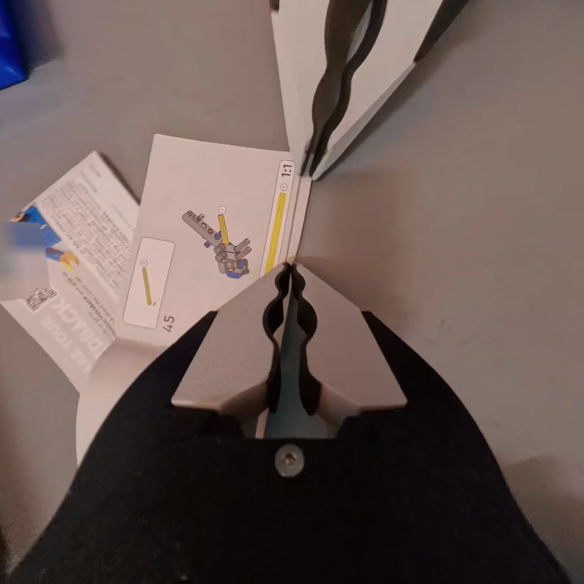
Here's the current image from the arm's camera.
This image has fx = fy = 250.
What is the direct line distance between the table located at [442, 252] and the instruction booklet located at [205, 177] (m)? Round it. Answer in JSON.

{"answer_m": 0.16}

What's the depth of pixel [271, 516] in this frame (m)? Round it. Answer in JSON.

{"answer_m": 0.04}

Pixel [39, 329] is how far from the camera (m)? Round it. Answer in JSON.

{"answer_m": 0.16}

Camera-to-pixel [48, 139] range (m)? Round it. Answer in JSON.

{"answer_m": 0.17}

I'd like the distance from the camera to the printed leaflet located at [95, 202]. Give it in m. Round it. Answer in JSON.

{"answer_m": 0.16}

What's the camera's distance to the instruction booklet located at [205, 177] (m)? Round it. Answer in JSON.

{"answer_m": 0.16}

